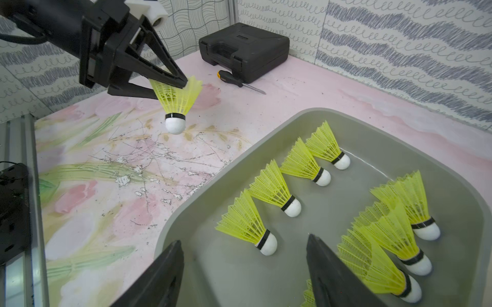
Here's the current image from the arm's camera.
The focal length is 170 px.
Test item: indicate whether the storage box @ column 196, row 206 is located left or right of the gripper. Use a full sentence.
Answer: Relative to the end effector, the storage box @ column 196, row 206 falls on the left.
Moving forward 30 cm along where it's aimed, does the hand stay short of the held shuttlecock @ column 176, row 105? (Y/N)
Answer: N
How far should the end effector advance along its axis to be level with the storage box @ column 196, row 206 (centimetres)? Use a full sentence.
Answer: Depth-wise, along the approach, the storage box @ column 196, row 206 lies in front of the fingers by 11.0 cm.
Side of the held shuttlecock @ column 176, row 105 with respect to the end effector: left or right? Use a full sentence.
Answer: In the photo, the held shuttlecock @ column 176, row 105 is found to the left of the gripper.
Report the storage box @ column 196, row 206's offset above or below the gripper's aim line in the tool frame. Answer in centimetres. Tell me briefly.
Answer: It's 7.7 cm down in the gripper's frame.
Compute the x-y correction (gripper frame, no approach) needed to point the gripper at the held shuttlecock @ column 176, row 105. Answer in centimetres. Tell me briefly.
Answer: Go 9.5 cm to the left and 3.3 cm up.
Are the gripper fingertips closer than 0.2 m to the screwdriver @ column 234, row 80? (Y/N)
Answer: N
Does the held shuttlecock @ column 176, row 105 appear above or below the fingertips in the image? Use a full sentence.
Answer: In the image, the held shuttlecock @ column 176, row 105 is above the fingertips.
